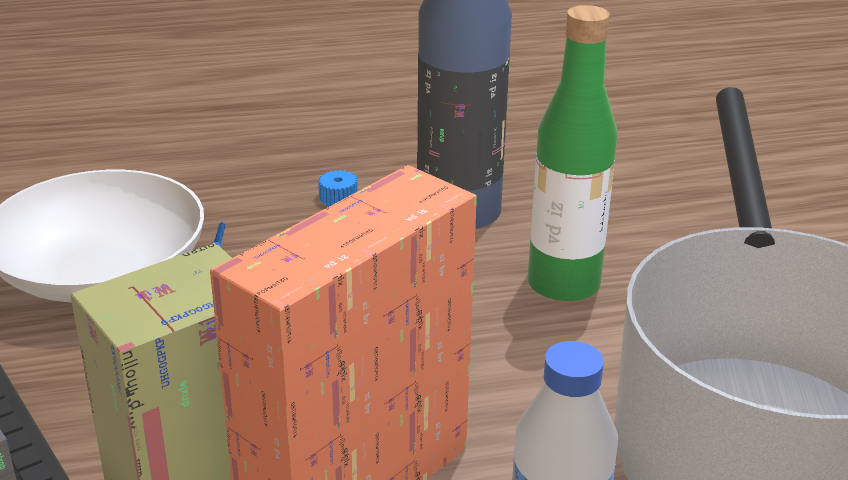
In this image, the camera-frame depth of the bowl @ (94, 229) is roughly 100.7 centimetres.
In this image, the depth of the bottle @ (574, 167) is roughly 87.2 centimetres.
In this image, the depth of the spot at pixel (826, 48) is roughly 137.2 centimetres.
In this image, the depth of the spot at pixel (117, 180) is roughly 101.8 centimetres.
